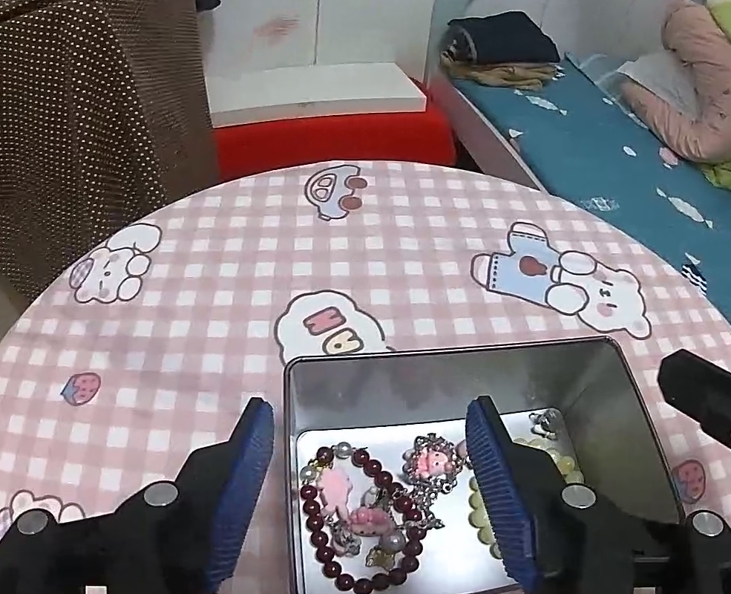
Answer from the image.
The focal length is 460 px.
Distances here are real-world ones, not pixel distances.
Pixel 320,226 and pixel 16,459 are 0.255 meters apart.
As for pixel 282,226 and pixel 251,155, the farther away is pixel 251,155.
The estimated depth of pixel 507,353 from the camera is 0.181 meters.
The straight-line distance between pixel 507,353 and pixel 676,212 is 1.005 meters.
A straight line from pixel 680,30 to pixel 251,155 would be 1.381 meters long.
Seen from the camera, of pixel 320,226 and pixel 16,459 the further one is pixel 320,226.
Measured from the camera, pixel 680,30 is 1.008 meters away.
